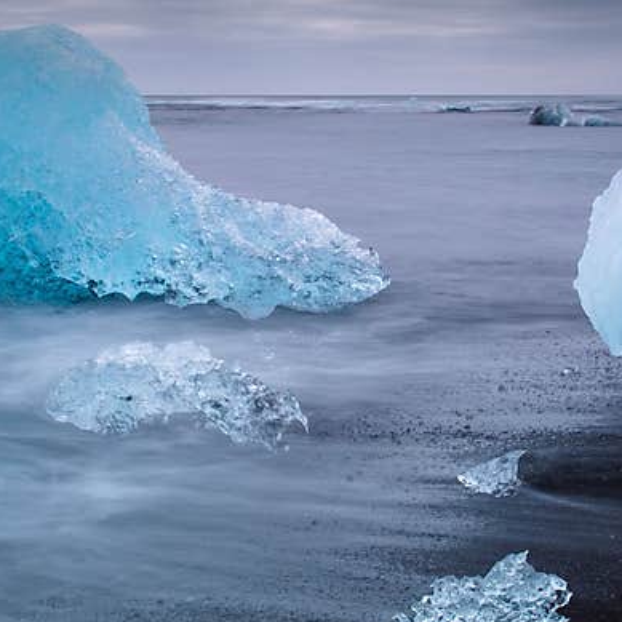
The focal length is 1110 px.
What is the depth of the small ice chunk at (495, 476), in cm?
345.5
